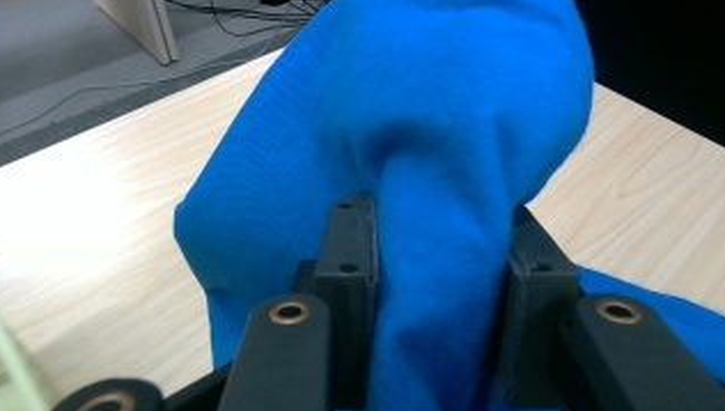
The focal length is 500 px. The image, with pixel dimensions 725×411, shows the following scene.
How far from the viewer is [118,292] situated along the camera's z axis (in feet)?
1.06

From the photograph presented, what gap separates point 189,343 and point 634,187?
34.9 cm

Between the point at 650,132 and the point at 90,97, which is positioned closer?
the point at 650,132

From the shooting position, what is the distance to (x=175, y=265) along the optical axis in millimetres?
337

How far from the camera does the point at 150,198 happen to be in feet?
1.23

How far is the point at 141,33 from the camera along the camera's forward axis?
1.71m

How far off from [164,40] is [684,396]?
181.1 cm

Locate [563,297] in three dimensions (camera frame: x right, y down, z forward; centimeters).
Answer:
(3.0, 1.4, 7.3)

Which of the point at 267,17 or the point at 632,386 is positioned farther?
the point at 267,17

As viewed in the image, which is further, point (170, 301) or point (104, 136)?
point (104, 136)

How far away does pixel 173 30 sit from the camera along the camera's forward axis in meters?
1.83

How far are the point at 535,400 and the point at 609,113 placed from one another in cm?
44.5

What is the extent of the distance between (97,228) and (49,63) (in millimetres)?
1676

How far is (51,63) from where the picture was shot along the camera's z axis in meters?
1.70

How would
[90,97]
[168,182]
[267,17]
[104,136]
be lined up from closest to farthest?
[168,182] → [104,136] → [90,97] → [267,17]

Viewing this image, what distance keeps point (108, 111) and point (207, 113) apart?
128.7 cm

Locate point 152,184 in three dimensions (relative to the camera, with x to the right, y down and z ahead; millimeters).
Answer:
(-160, -16, 386)

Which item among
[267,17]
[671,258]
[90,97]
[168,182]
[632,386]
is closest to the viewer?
[632,386]

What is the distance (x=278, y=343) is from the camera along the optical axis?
6.4 cm

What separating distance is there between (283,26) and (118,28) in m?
0.61

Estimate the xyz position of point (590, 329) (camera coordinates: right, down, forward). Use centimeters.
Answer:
(3.0, 1.6, 6.4)

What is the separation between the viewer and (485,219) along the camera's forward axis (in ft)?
0.26

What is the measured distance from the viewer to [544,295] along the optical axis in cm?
7.3
